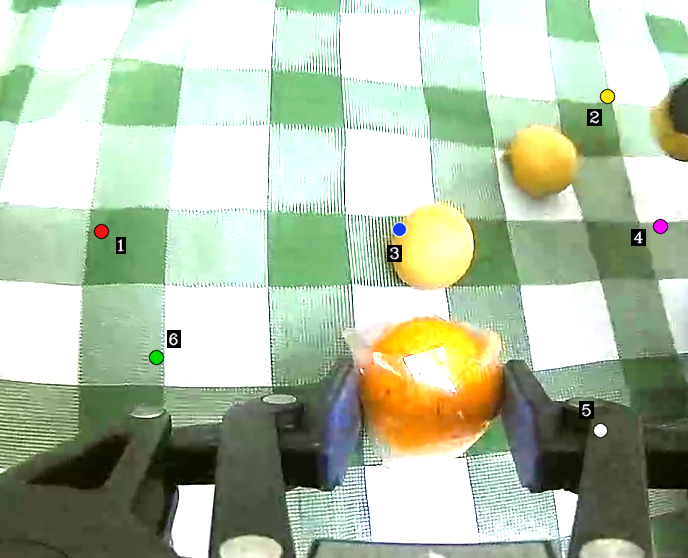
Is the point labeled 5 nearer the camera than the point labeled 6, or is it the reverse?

point labeled 5

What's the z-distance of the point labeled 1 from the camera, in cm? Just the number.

19.3

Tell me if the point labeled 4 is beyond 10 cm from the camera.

yes

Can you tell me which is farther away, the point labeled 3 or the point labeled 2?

point labeled 2

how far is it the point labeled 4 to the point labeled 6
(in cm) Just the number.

20.0

